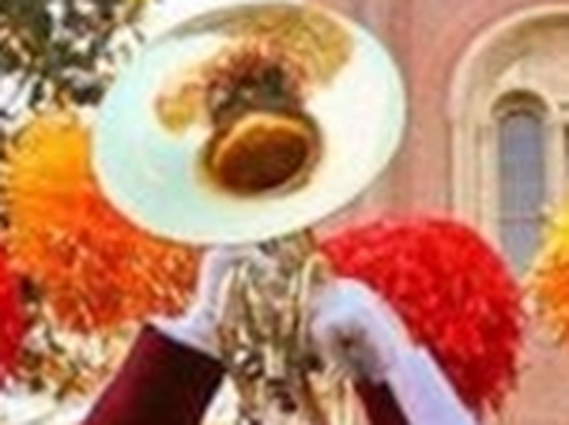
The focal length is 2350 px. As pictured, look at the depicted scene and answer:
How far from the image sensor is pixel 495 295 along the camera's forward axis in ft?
14.2

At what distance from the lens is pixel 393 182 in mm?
25617

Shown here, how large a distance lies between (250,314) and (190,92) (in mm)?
431

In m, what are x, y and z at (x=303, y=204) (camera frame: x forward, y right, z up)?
(3.54, 0.03, 0.01)

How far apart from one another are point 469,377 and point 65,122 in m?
0.98

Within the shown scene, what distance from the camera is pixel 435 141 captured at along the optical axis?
27140mm

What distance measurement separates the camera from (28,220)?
4.45 meters

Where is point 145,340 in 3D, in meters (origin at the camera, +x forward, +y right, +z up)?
(3.68, -0.21, -0.20)

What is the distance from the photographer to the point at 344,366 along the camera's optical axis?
3.61 m

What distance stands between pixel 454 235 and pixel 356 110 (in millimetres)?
742

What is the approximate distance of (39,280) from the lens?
14.8 ft

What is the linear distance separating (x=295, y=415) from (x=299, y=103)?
54 centimetres

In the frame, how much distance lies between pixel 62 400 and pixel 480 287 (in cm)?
151

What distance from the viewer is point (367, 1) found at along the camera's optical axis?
28269mm

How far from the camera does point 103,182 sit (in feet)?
12.1

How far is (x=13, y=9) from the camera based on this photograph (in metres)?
8.41

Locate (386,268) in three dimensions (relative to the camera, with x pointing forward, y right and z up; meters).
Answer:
(4.32, 0.19, -0.10)
